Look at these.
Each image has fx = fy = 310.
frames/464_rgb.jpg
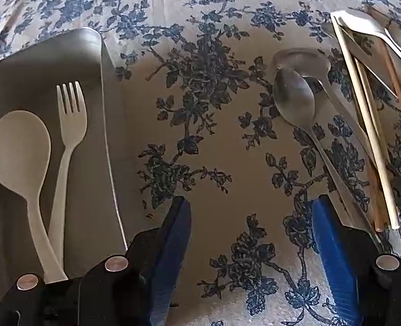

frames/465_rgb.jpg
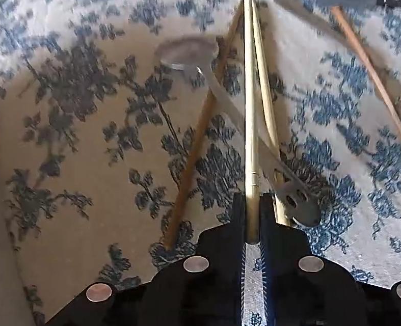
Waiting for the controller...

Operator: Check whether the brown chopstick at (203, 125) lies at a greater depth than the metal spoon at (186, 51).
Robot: No.
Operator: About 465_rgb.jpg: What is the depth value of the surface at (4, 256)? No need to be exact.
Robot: ~14 centimetres.
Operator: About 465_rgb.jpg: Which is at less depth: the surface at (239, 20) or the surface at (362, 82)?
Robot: The surface at (362, 82).
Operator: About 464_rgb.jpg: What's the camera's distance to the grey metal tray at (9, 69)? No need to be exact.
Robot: ~21 centimetres.
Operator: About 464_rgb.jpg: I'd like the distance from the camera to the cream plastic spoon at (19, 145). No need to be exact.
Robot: ~20 centimetres.
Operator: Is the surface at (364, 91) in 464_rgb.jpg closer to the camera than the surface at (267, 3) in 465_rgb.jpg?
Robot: Yes.
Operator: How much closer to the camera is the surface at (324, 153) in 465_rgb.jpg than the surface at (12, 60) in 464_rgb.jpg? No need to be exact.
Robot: 4 centimetres.
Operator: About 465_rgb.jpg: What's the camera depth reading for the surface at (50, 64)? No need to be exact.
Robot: ~22 centimetres.
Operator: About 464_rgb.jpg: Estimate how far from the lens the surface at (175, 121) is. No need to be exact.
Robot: ~22 centimetres.
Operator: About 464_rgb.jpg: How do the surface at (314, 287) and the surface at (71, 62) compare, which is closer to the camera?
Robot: The surface at (314, 287).
